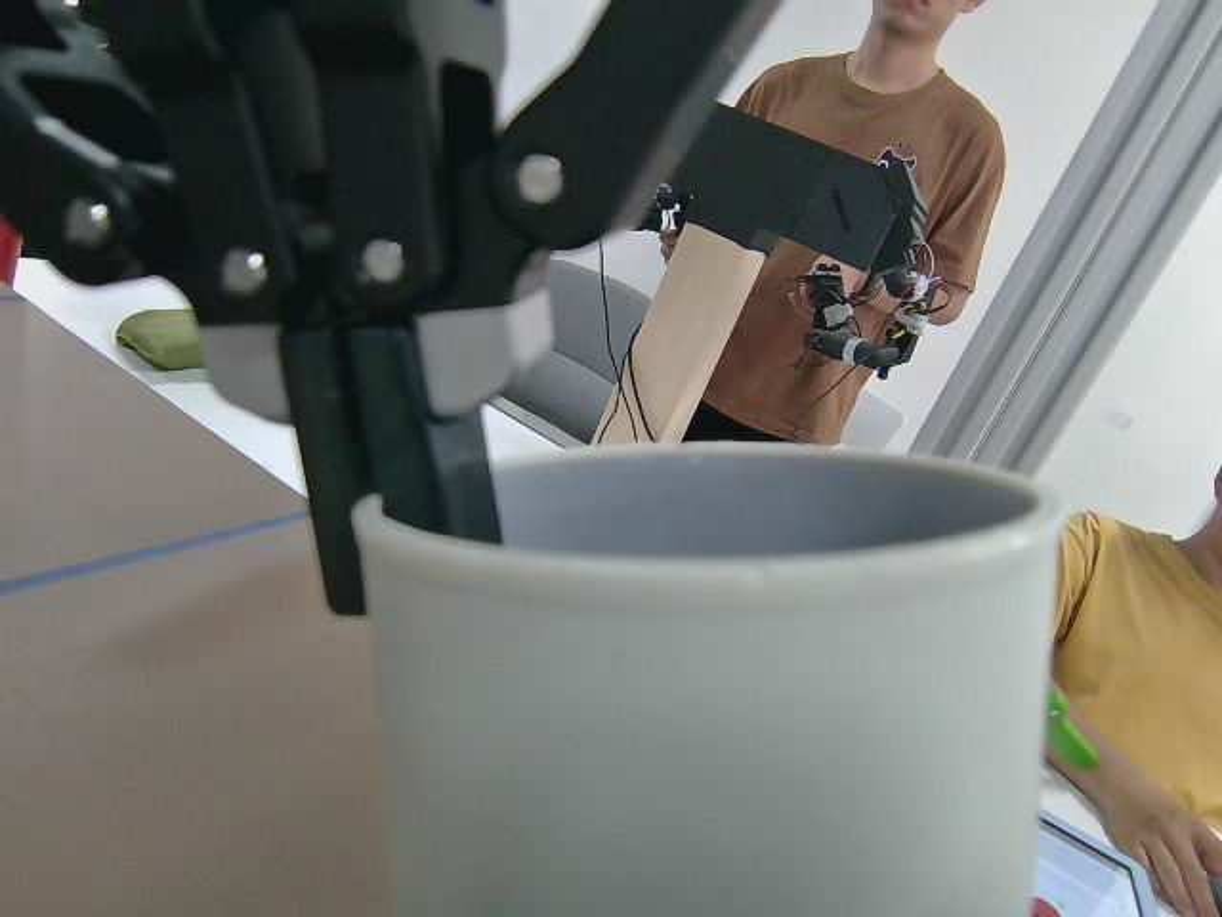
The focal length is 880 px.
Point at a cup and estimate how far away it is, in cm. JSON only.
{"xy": [736, 682], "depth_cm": 7.2}
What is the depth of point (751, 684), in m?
0.073
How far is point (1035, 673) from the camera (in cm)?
8.8
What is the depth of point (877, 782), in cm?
7.8
